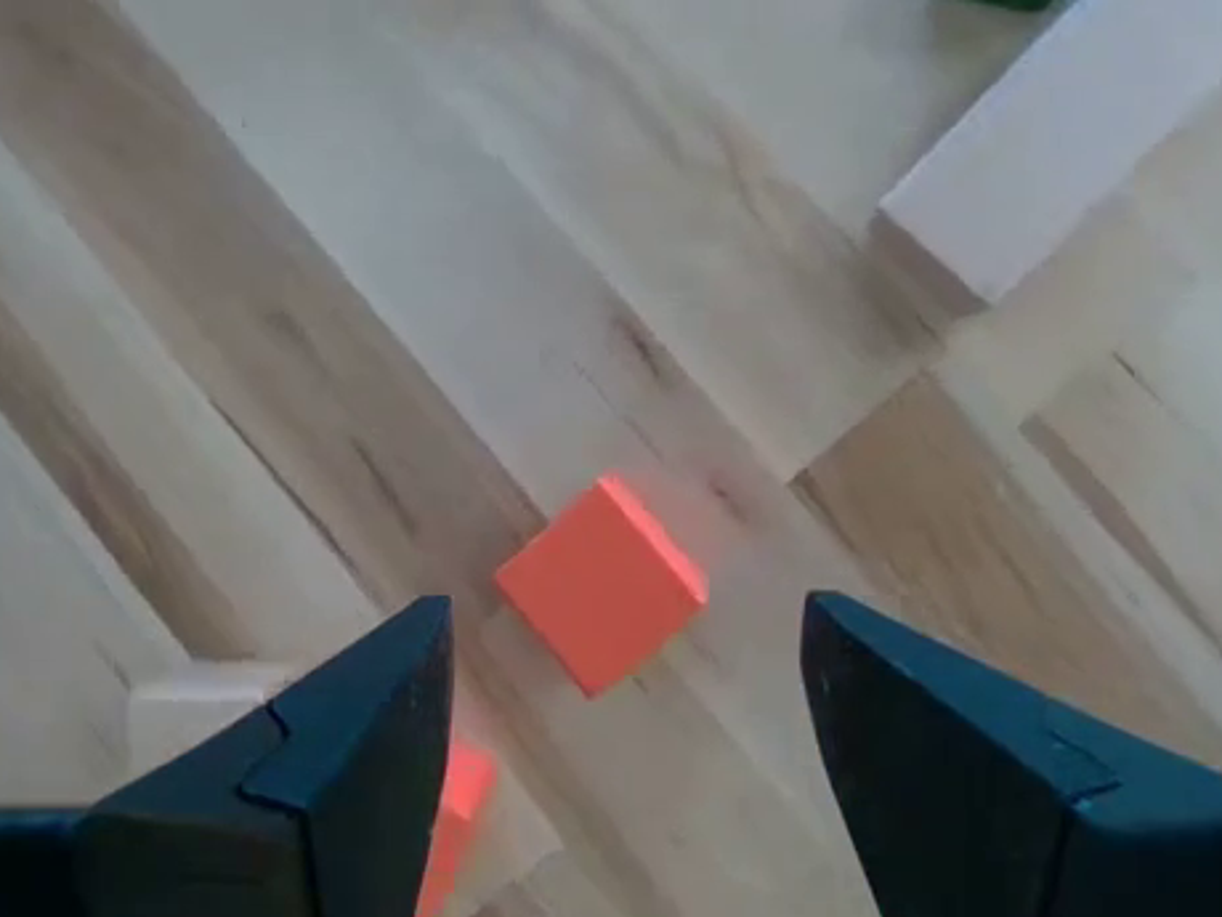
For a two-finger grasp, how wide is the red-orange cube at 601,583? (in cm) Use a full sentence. The real width of the red-orange cube at 601,583 is roughly 3.1 centimeters.
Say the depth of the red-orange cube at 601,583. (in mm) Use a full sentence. The distance between the lens and the red-orange cube at 601,583 is 162 millimeters.
